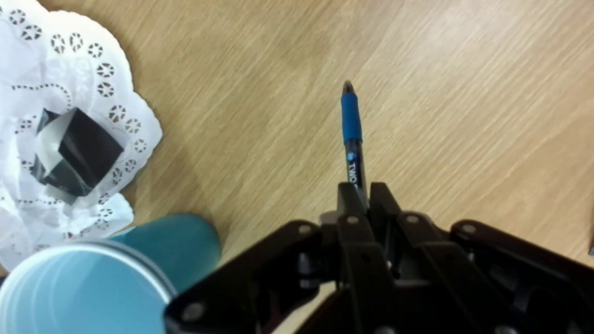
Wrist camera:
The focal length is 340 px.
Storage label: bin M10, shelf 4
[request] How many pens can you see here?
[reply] There is one pen.
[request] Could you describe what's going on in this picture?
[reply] A black gripper is reaching over a wood-grain tabletop and appears to be at one end of a blue and black pen. To the left, a shiny black and silver item sits on a white lacy doily, with a teal cup near the bottom corner.
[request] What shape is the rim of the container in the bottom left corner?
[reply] Its rim is round.
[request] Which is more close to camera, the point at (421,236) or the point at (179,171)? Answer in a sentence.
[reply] Between the point at (421,236) and the point at (179,171), the one closer to the camera is the point at (421,236).
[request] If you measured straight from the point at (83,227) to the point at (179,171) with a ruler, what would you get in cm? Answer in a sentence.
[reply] Measured in 3D, the distance from the point at (83,227) to the point at (179,171) is 8.5 centimeters.
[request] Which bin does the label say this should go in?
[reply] Bin M10
